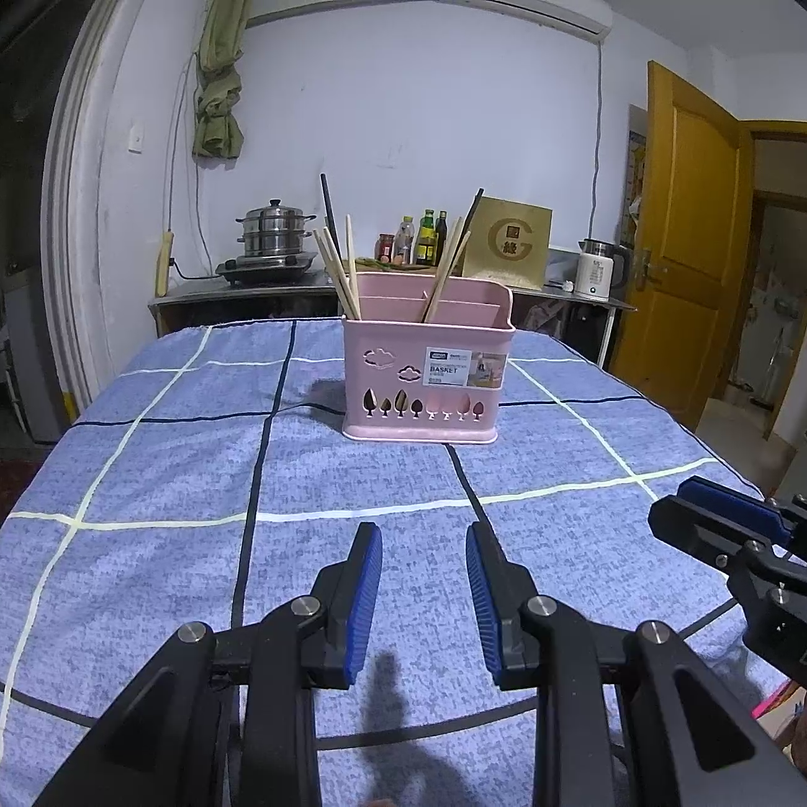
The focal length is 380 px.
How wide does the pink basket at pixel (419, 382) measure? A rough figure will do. 137 mm
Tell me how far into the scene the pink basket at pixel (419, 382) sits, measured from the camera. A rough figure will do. 325 mm
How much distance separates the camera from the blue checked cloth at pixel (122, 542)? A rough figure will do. 195 mm
